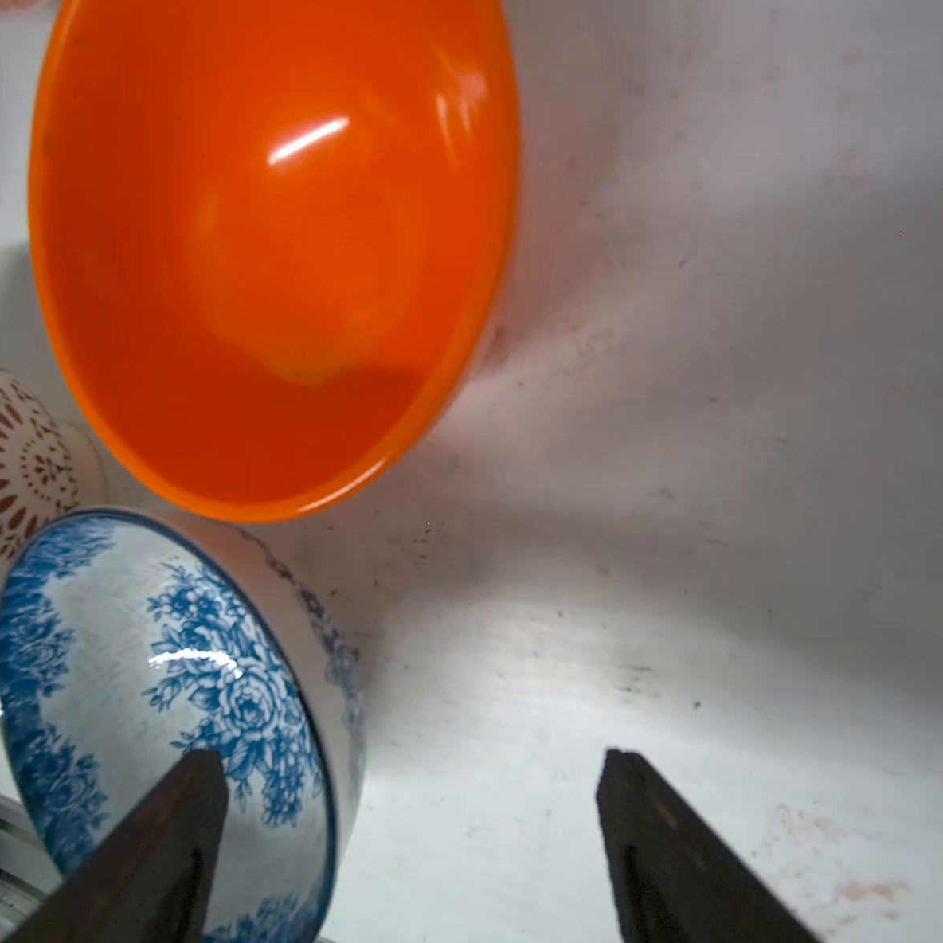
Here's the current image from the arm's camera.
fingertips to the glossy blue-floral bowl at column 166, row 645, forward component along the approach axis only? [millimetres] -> Roughly 73 millimetres.
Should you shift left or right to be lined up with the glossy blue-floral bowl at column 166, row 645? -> Left, that's it.
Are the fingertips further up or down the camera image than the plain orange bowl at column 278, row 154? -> In the camera image, the fingertips appear further down.
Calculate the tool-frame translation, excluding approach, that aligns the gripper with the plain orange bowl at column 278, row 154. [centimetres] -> Go 3.2 centimetres left and 9.5 centimetres up.
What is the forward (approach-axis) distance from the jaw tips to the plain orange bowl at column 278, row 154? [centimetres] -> 9.0 centimetres.
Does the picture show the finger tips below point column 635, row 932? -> No.
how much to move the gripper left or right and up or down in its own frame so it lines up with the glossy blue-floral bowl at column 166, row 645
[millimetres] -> You'd move 79 millimetres left and 40 millimetres down.
